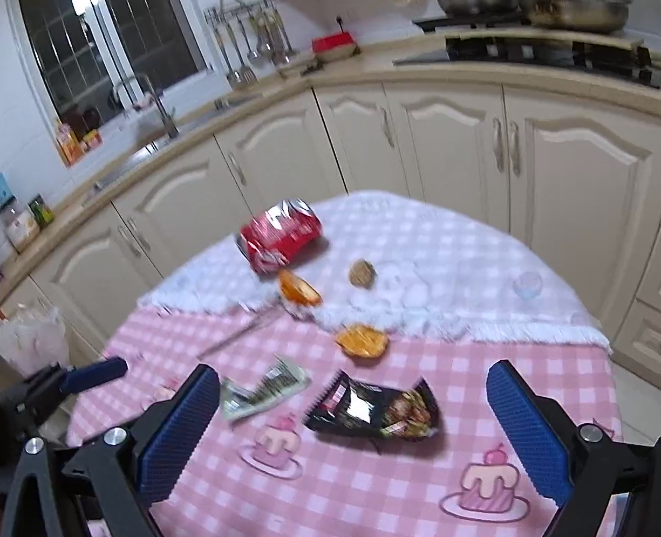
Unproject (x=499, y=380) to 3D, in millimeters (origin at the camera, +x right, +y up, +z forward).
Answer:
(58, -39, 100)

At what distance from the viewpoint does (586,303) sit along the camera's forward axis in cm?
72.2

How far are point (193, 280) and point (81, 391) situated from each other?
0.874 ft

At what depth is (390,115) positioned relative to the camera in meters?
0.955

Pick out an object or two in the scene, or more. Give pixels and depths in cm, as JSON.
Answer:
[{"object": "pink checked desk", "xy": [352, 522], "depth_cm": 16.4}]

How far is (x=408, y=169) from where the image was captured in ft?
3.466

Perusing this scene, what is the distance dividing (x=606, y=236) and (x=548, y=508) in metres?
0.711

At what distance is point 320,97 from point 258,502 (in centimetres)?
130.6

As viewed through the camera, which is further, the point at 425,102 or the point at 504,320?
the point at 425,102

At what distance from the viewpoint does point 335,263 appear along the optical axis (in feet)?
1.184

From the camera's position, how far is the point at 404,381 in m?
0.232

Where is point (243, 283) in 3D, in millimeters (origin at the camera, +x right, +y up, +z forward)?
(-104, -17, 391)

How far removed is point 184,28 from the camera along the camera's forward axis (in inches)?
51.10

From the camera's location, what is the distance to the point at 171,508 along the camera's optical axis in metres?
0.197

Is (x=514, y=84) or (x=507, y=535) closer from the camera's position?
(x=507, y=535)

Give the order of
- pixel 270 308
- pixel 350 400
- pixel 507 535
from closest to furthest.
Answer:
pixel 507 535 < pixel 350 400 < pixel 270 308

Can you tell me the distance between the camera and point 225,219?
122.0 centimetres

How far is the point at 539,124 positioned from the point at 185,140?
1.065m
